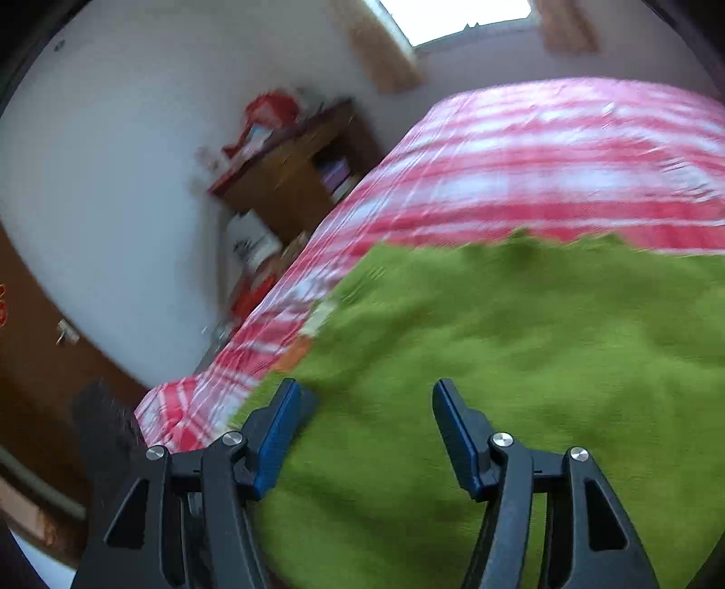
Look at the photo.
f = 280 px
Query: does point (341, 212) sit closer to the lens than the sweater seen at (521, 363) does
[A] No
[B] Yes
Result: A
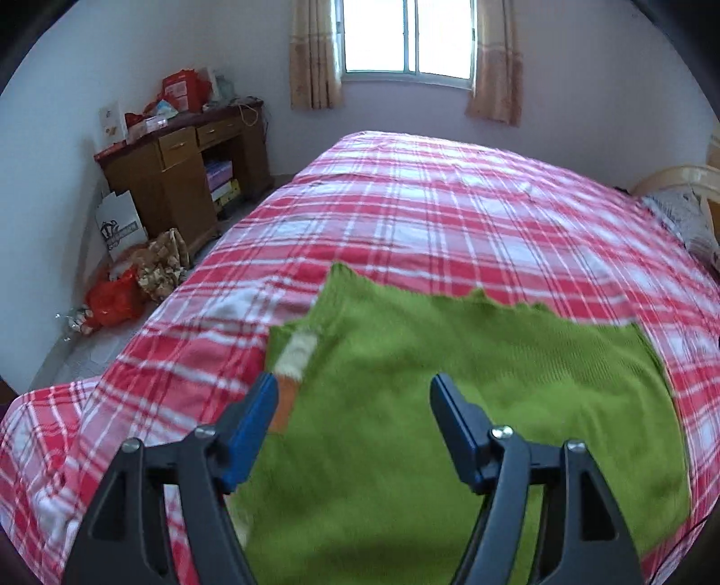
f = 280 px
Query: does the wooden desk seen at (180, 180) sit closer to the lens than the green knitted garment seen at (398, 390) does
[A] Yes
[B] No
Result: B
